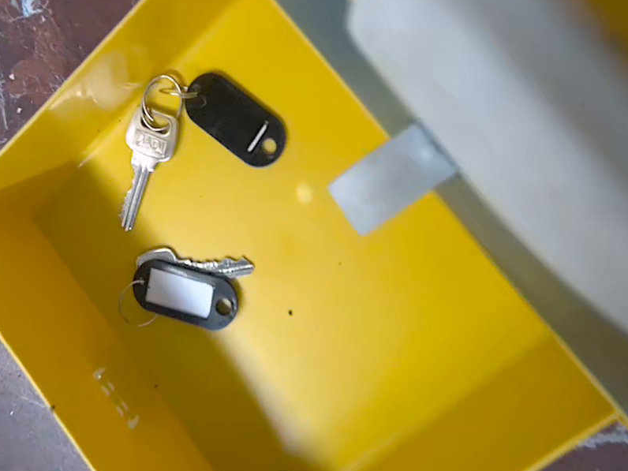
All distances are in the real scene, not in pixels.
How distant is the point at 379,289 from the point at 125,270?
0.113m

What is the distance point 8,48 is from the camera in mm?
230

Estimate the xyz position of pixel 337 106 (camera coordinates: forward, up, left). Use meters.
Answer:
(0.226, 0.051, -0.008)

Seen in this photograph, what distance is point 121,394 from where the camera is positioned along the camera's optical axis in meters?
0.214

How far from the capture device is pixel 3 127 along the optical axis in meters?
0.233

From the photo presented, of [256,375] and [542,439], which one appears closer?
[542,439]

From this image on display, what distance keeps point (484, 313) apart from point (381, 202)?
0.132 metres

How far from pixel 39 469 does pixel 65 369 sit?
0.091 m

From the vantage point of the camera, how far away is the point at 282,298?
234 millimetres

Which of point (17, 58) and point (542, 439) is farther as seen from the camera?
point (17, 58)

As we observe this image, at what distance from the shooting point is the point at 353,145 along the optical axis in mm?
227

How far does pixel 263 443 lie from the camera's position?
9.50 inches

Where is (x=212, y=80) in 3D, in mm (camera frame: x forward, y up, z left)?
(223, 63, 45)

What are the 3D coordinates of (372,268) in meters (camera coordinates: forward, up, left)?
(0.232, -0.012, -0.022)

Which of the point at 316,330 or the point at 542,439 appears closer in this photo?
the point at 542,439

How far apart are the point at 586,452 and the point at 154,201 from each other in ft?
0.661

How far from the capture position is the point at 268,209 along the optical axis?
0.757ft

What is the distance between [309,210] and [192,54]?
0.082m

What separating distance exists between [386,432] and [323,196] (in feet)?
0.317

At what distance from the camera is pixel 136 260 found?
23.4cm

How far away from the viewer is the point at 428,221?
9.06 inches
